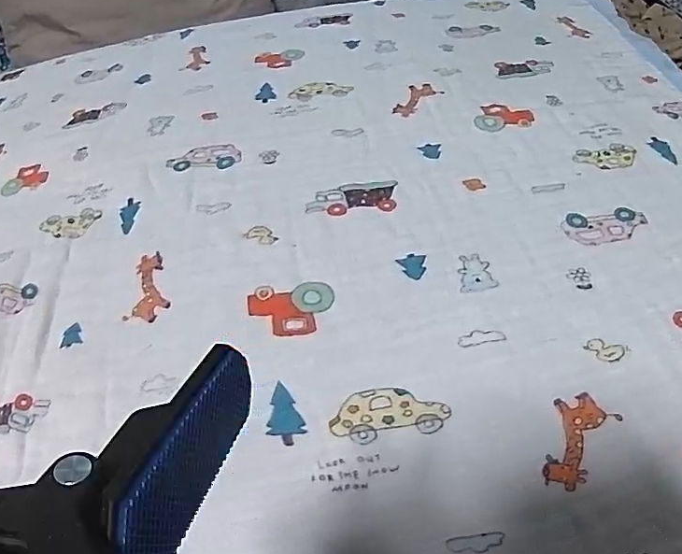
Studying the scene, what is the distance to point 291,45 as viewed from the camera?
513 mm

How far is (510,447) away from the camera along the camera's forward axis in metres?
0.23

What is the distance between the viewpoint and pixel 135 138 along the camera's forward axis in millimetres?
422

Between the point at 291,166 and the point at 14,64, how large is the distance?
0.98m

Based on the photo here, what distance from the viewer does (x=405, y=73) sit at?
1.496 ft

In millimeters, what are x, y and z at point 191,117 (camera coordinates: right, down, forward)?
(-123, -121, 436)

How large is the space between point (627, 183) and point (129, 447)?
13.52 inches

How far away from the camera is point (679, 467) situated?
208 mm

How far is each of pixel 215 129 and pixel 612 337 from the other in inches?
12.29

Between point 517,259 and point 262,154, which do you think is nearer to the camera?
point 517,259

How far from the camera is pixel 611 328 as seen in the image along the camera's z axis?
264 mm

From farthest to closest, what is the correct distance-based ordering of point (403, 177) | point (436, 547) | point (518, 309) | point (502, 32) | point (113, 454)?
1. point (502, 32)
2. point (403, 177)
3. point (518, 309)
4. point (436, 547)
5. point (113, 454)

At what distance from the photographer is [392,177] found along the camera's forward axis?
36.2 centimetres

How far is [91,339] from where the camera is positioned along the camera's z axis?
0.971 ft

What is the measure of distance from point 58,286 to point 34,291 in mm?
19

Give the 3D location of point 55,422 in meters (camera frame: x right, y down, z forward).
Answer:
(-0.146, 0.076, 0.260)

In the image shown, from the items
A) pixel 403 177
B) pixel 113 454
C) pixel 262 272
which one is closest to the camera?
pixel 113 454

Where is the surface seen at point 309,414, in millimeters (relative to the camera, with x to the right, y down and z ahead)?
(-16, 61, 254)

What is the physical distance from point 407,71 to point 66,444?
0.38m

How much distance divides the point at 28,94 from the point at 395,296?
1.464 feet

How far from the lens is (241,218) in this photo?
34.8cm

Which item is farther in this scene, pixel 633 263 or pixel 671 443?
pixel 633 263

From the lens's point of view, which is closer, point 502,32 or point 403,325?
point 403,325
